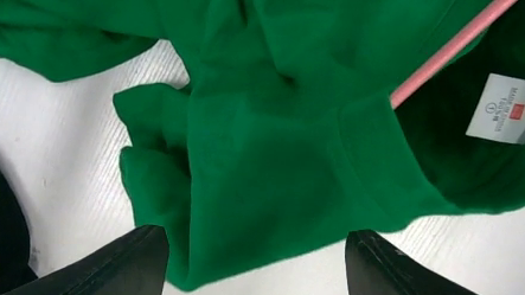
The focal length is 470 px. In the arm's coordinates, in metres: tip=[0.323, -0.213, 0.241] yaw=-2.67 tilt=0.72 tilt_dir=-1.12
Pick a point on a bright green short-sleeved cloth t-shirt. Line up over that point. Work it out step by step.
Bright green short-sleeved cloth t-shirt: at (298, 2)
Where the gripper would land: (260, 159)
Gap right in the image ≈ 0.025 m
Gap up in the image ≈ 0.108 m
Image right, in the arm's axes = (cos(yaw), sin(yaw)) = (cos(-2.67), sin(-2.67)) = (-0.891, -0.454)
Image up, in the arm's axes = (-sin(yaw), cos(yaw)) = (0.454, -0.891)
Move = gap right × image right + gap up × image up = 0.025 × (-0.891, -0.454) + 0.108 × (0.454, -0.891) = (0.027, -0.108) m
Target = tip + move = (0.323, -0.213) + (0.027, -0.108) = (0.350, -0.321) m
Length of the move = √(0.027² + (-0.108)²) = 0.111 m
Already lined up (within 0.02 m)? 0.111 ≥ 0.02, so no
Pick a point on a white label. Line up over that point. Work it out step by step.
White label: at (511, 106)
Where the gripper would land: (260, 159)
Gap right in the image ≈ 0.116 m
Gap up in the image ≈ 0.043 m
Image right, in the arm's axes = (cos(yaw), sin(yaw)) = (cos(-2.67), sin(-2.67)) = (-0.891, -0.454)
Image up, in the arm's axes = (-sin(yaw), cos(yaw)) = (0.454, -0.891)
Move = gap right × image right + gap up × image up = 0.116 × (-0.891, -0.454) + 0.043 × (0.454, -0.891) = (-0.084, -0.091) m
Target = tip + move = (0.323, -0.213) + (-0.084, -0.091) = (0.239, -0.304) m
Length of the move = √((-0.084)² + (-0.091)²) = 0.124 m
Already lined up (within 0.02 m)? 0.124 ≥ 0.02, so no
